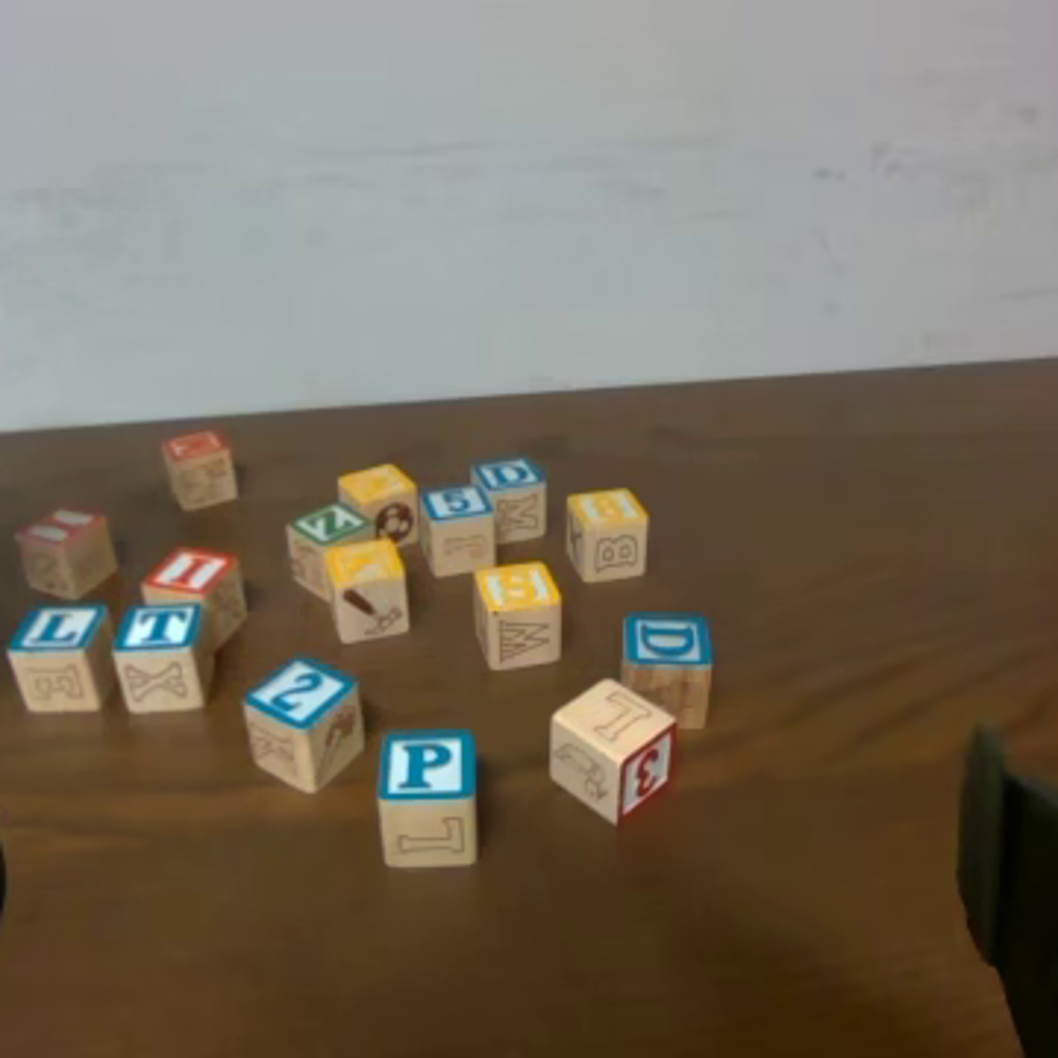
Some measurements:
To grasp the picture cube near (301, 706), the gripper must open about 0.046m.
